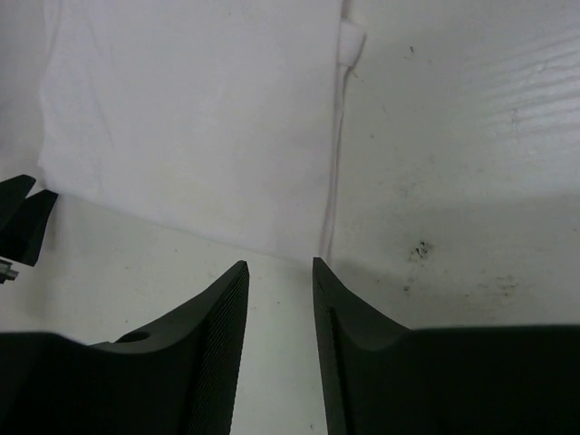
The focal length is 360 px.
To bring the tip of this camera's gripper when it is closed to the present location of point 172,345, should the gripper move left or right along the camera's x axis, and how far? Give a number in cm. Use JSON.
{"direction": "left", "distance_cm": 1.7}

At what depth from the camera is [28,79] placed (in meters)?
0.393

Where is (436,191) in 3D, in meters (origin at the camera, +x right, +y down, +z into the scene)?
(0.056, -0.011, 0.139)

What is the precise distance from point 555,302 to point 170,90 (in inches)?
9.23

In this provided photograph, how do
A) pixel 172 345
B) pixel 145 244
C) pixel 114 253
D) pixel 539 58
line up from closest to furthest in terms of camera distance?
pixel 172 345, pixel 539 58, pixel 145 244, pixel 114 253

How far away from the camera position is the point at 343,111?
0.160 meters

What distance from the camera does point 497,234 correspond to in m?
0.127

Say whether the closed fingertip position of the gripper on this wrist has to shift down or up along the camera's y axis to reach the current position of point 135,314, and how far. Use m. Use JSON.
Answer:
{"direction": "down", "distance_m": 0.059}

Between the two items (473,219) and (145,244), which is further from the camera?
(145,244)

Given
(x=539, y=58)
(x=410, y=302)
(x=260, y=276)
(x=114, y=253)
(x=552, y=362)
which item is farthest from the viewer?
(x=114, y=253)

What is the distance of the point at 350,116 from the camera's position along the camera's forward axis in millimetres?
158

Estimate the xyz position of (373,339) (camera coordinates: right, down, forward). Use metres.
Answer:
(0.016, 0.023, 0.069)

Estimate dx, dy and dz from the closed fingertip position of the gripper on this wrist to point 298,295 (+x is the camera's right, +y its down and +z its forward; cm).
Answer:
(0.9, 2.0, 3.7)

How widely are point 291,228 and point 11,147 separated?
0.464 meters

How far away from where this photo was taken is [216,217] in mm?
219

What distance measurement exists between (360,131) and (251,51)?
0.080m

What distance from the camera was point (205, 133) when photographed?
218 mm

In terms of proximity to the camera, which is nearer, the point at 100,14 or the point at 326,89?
the point at 326,89

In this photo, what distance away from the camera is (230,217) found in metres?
0.211

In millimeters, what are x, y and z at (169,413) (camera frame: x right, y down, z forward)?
(-22, 35, 64)

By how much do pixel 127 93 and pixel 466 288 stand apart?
263 mm

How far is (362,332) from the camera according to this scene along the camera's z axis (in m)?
0.075

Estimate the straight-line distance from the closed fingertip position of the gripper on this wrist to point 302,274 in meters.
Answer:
0.036

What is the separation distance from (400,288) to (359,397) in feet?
0.329

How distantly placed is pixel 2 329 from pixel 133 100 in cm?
54.0

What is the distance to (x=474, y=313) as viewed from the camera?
134 mm
